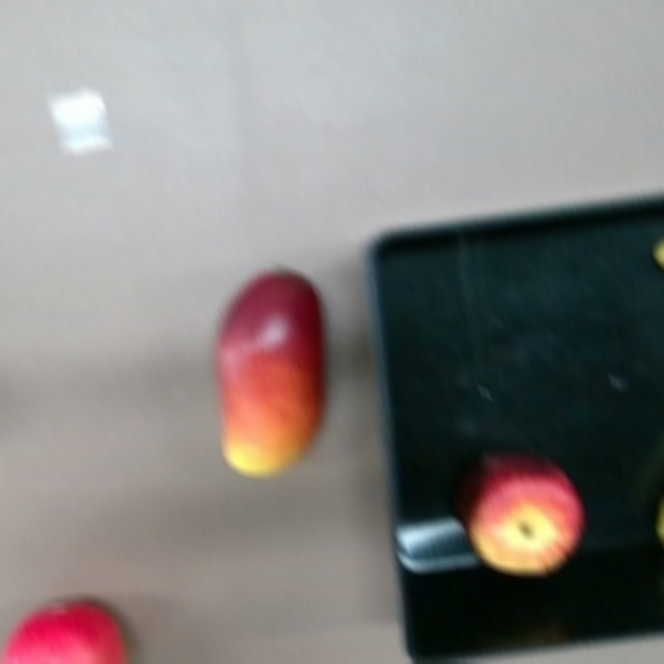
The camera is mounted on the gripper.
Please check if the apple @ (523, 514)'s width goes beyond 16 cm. nope
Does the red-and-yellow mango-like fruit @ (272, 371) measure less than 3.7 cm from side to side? nope
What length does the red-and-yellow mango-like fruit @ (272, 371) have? 11.6 cm
